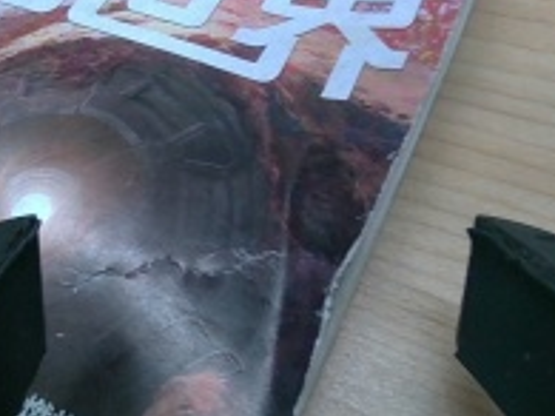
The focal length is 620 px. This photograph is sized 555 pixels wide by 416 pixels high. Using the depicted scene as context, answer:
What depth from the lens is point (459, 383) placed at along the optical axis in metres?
0.118

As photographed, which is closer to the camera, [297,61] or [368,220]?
[368,220]

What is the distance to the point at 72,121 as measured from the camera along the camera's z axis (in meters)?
0.139

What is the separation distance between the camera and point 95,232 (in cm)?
12.5

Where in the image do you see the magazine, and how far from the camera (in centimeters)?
(66, 158), 13.4 centimeters

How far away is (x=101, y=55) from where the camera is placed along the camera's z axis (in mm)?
147

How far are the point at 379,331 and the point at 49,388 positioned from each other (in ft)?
0.209

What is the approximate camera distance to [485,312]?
0.091 m

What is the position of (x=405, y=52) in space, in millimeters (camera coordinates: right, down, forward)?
(27, -33, 138)

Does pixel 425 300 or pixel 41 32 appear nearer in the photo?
pixel 425 300

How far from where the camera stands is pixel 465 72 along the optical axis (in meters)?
0.151

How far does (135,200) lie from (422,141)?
0.213ft

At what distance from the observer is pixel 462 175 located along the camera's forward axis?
0.453 ft

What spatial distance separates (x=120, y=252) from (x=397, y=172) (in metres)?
0.058

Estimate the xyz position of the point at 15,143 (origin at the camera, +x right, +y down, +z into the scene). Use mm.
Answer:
(-61, -15, 137)

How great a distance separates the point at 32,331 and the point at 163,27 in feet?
0.296

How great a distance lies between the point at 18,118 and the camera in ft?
0.460
